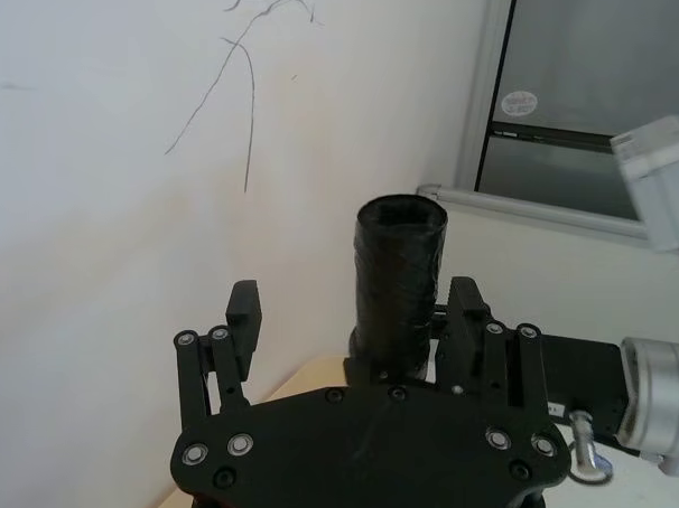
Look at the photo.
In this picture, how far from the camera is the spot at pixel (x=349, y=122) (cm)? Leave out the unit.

45.6

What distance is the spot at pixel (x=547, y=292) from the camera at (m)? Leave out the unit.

0.737

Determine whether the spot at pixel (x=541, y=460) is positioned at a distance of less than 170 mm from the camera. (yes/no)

Yes

